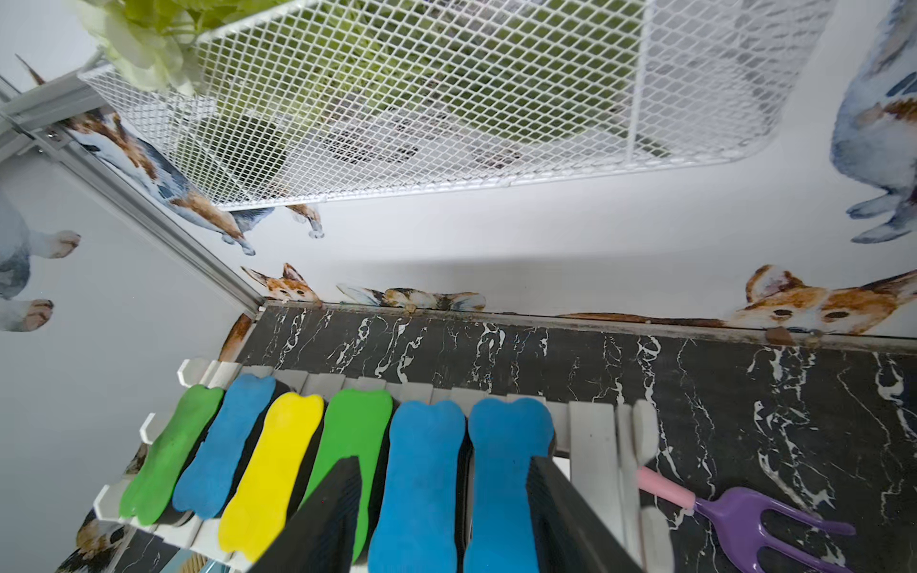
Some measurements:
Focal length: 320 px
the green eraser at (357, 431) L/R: Left.
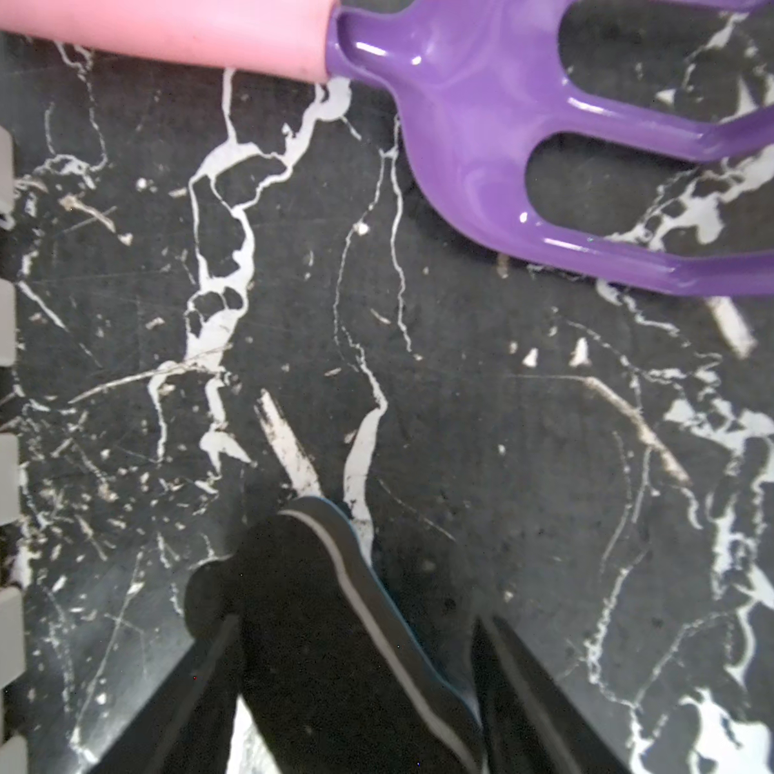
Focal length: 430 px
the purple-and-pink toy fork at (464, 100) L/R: Right.
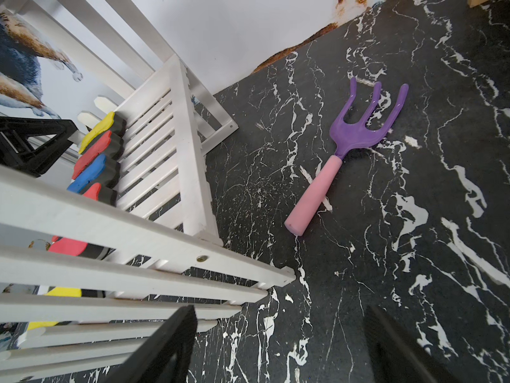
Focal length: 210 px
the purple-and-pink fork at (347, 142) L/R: Right.
